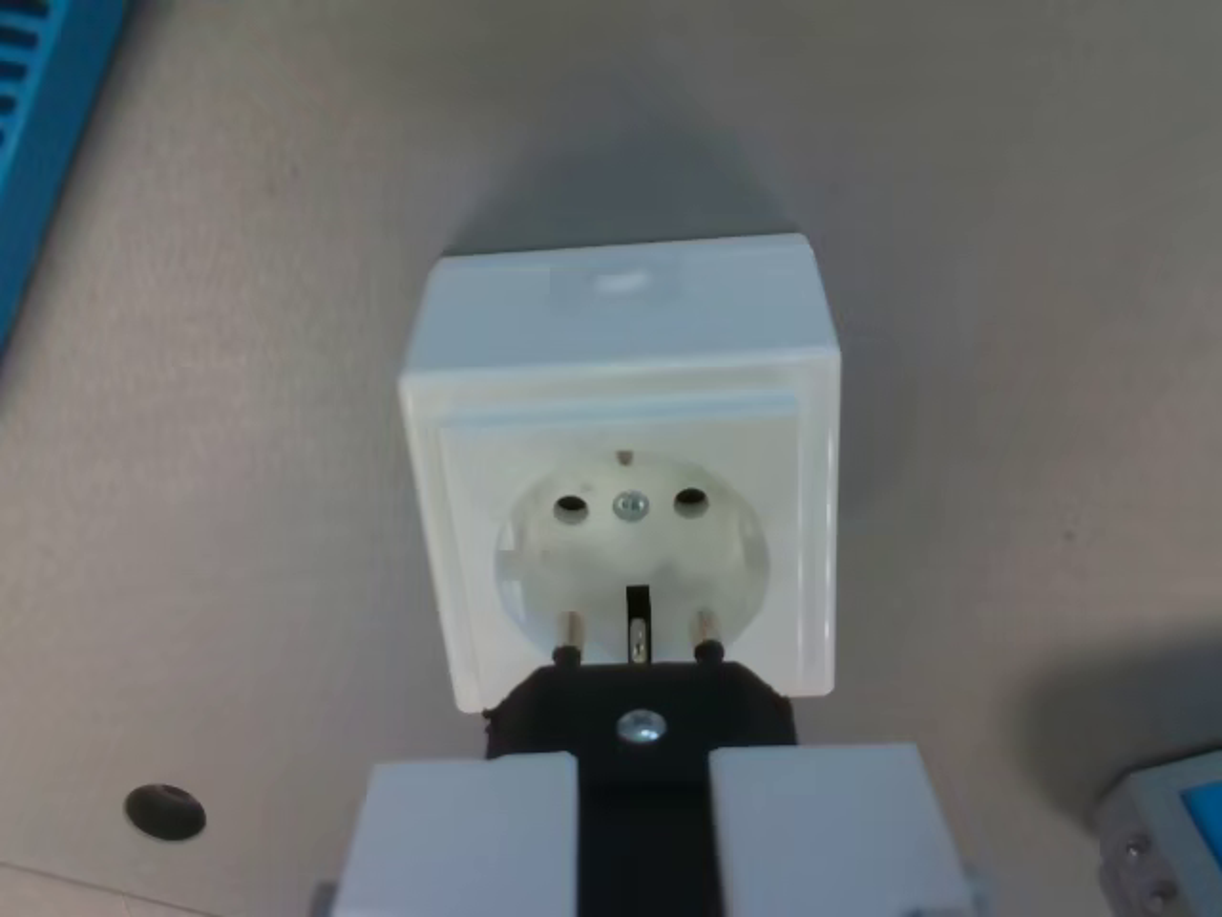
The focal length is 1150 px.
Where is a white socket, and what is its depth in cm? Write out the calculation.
Position in the image: (583, 386)
Edge pixels: (417, 484), (835, 463)
Apparent size = √((835 − 417)² + (484 − 463)²) = 419 px
Actual size ≈ 5.9 cm
Depth = focal length × actual size ÷ apparent size = 1150 × 5.9 ÷ 419 = 16.2 cm
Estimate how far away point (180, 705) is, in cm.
24.9
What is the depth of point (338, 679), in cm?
24.4
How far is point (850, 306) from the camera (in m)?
0.201
